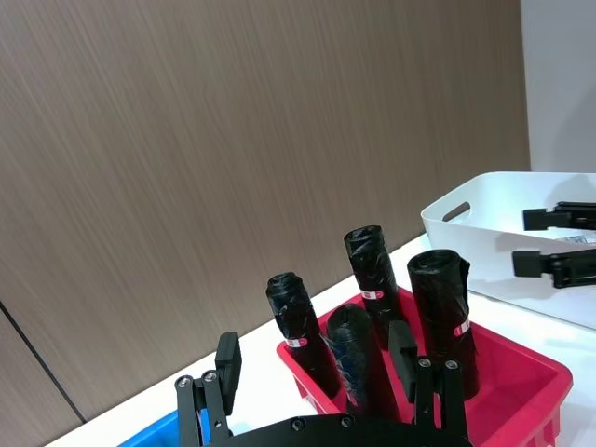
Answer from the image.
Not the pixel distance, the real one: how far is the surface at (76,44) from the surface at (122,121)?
around 9.9 cm
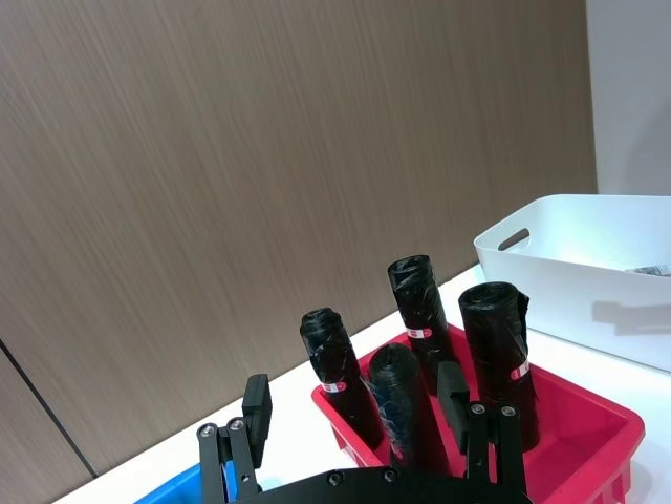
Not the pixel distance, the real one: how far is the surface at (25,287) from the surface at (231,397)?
around 28.4 cm
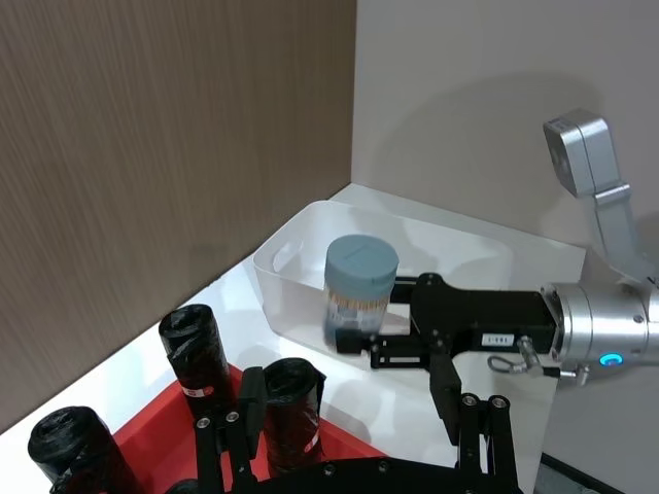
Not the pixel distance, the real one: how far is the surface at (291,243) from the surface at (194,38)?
around 29.7 cm
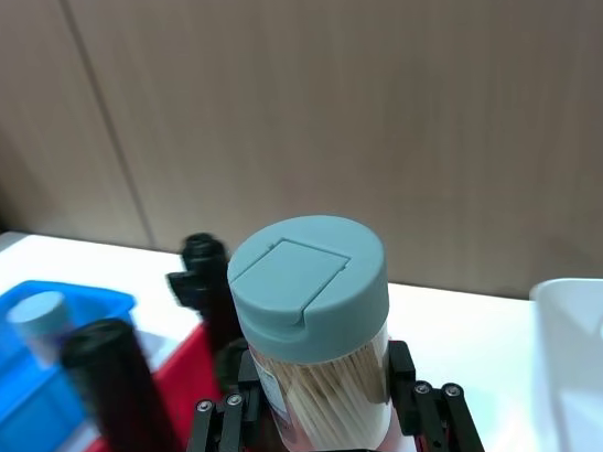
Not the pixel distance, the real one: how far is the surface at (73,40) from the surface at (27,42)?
around 8.9 cm
